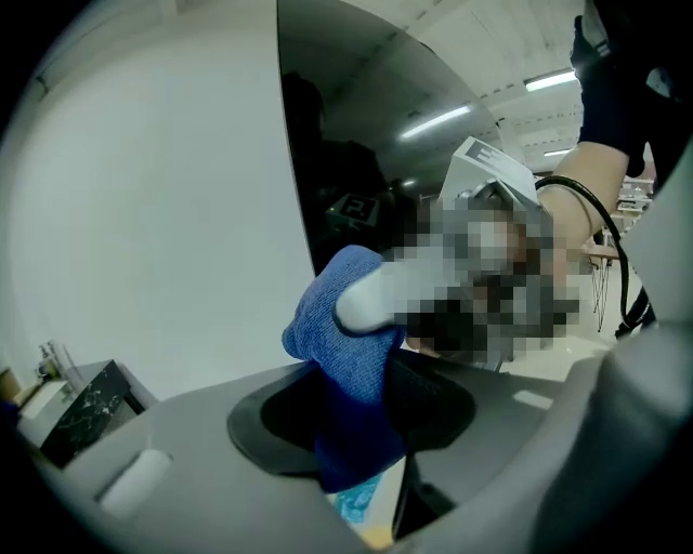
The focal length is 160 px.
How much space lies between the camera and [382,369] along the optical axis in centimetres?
7.4

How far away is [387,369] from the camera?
7.4 centimetres

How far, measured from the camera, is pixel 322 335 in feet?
0.290
